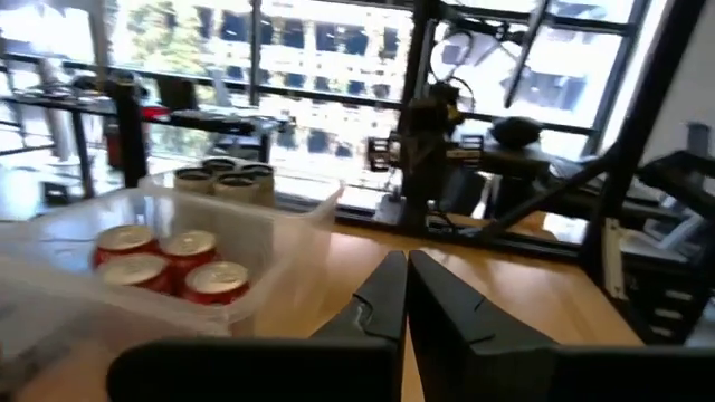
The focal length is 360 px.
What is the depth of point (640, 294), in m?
0.737
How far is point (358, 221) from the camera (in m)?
0.812
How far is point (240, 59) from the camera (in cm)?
339.0
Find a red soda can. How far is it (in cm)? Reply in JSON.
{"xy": [217, 283], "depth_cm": 34.5}
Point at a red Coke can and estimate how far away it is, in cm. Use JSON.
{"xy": [135, 269], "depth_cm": 34.0}
